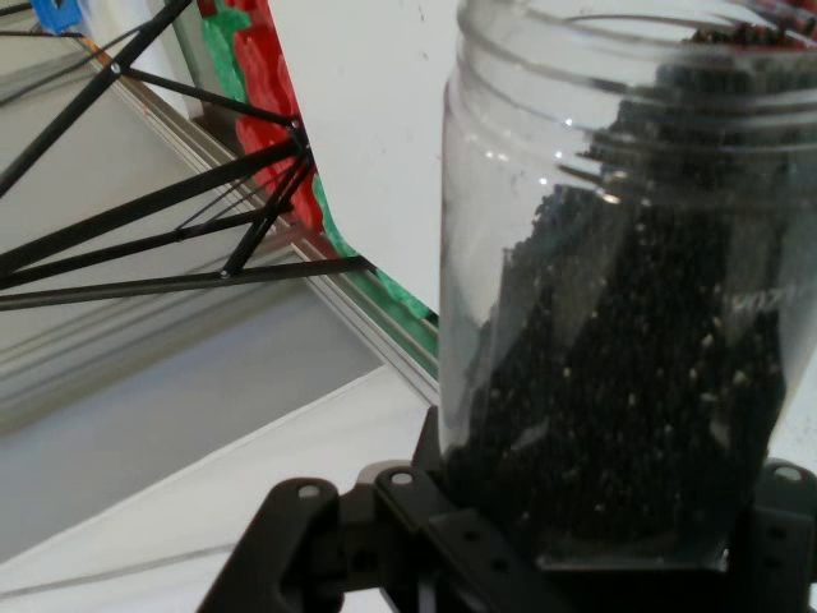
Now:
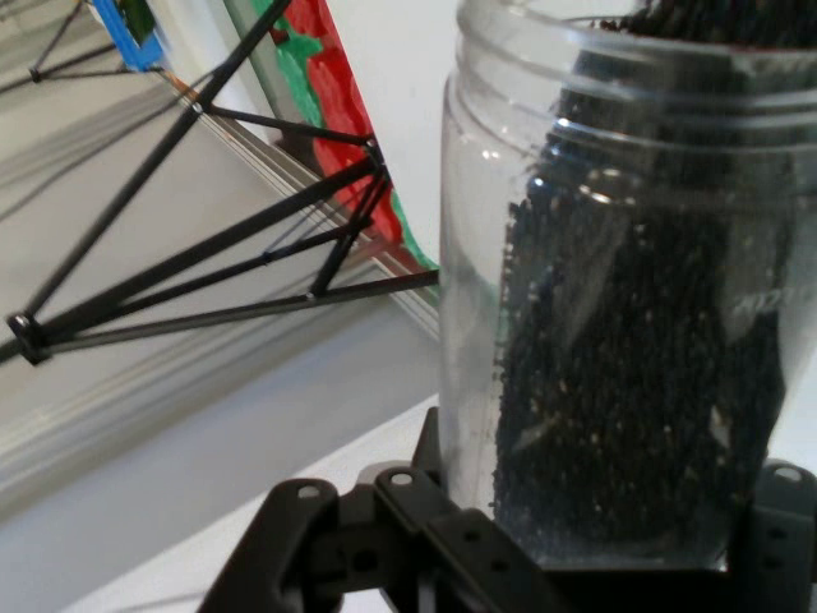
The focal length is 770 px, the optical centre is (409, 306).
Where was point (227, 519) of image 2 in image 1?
[127, 502]
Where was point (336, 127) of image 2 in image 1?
[260, 105]
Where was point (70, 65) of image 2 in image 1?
out of view
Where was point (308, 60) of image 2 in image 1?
[235, 35]
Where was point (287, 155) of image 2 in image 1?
[205, 132]
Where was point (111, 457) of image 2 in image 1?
out of view
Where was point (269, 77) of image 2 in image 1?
[193, 49]
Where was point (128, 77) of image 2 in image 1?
[42, 39]
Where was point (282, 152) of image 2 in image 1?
[200, 129]
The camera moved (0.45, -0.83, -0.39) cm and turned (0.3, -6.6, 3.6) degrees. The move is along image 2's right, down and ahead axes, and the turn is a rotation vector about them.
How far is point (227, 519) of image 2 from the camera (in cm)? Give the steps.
Same point in image 1: (127, 502)
Lens distortion: small
With the camera's turn undone = (127, 502) rotated by (-0.3, 6.6, -3.6) degrees = (236, 514)
Disparity in x = 236 - 227 = 9 px, too small to triangulate
Depth ≈ 86.9 cm
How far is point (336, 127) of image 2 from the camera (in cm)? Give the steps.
Same point in image 1: (260, 105)
Lens distortion: small
With the camera's turn undone = (260, 105) rotated by (-0.3, 6.6, -3.6) degrees = (339, 119)
Disparity in y = 119 - 127 = -8 px, too small to triangulate
Depth ≈ 103.3 cm
